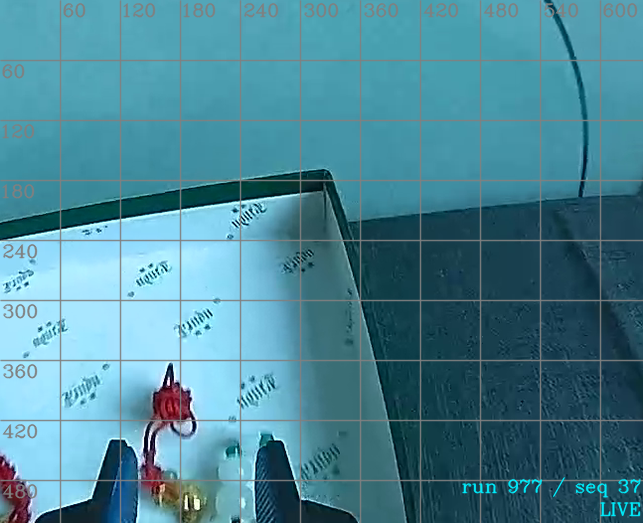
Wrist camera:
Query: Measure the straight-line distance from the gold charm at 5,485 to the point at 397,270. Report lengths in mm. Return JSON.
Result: {"answer_mm": 202}
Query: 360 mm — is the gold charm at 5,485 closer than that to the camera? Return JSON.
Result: {"answer": true}
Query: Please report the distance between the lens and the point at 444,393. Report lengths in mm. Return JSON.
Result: {"answer_mm": 246}
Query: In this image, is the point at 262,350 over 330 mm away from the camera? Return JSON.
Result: {"answer": false}
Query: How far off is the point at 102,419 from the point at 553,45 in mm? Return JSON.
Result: {"answer_mm": 299}
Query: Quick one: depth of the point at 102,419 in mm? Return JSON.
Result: {"answer_mm": 239}
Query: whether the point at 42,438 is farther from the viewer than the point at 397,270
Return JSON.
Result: {"answer": false}
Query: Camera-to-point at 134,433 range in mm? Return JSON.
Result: {"answer_mm": 234}
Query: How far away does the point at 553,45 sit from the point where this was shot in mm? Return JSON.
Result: {"answer_mm": 311}
